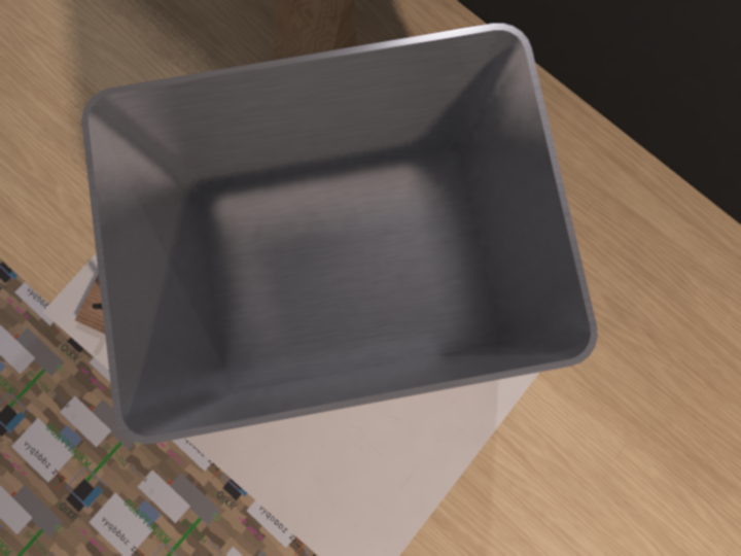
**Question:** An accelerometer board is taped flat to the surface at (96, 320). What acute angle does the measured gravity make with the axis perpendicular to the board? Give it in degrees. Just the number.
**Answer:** 0

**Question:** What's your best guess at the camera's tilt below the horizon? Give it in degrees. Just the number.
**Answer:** 83

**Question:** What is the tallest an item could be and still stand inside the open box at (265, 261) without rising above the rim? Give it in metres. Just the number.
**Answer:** 0.228

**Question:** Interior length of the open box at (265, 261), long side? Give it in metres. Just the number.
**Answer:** 0.336

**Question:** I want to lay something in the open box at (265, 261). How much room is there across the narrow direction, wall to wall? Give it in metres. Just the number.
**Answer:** 0.254

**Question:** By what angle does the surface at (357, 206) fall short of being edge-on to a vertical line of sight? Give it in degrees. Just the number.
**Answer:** 90

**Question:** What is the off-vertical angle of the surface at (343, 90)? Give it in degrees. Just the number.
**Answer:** 0

